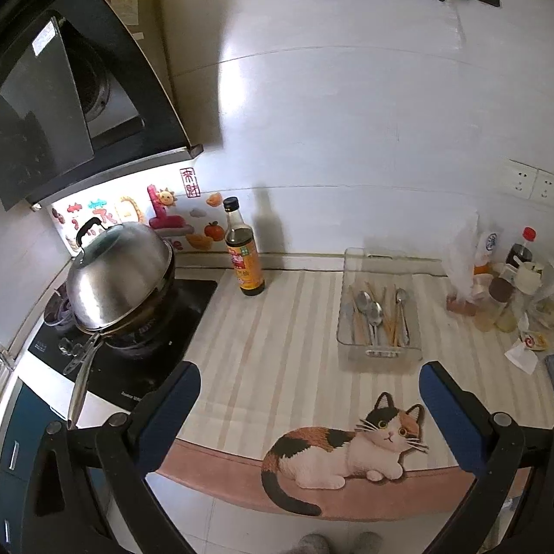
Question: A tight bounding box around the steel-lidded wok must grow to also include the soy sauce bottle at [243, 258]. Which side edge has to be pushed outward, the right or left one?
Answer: Right

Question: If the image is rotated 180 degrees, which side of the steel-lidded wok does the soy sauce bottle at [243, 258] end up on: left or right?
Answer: Left

